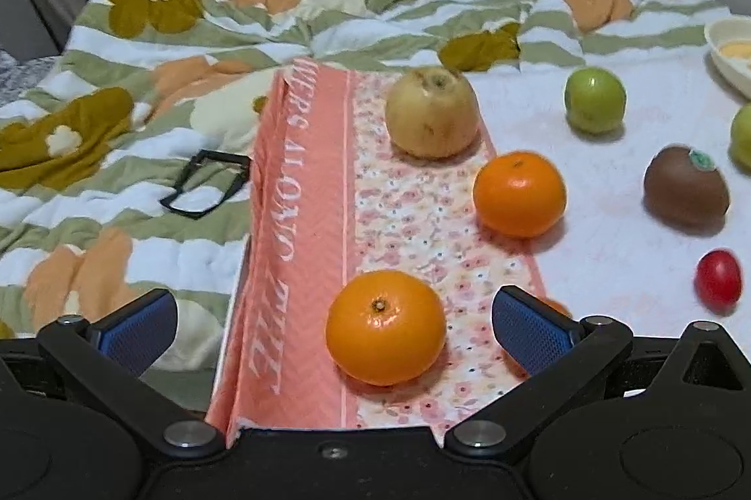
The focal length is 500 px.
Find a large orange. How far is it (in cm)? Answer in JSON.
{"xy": [384, 332], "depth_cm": 21.6}
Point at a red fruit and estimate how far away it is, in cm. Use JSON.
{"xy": [717, 281], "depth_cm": 21.1}
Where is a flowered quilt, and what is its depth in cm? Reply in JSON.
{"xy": [36, 216], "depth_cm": 72.6}
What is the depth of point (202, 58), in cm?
95.1
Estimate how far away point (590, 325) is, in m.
0.097
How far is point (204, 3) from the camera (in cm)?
105.2
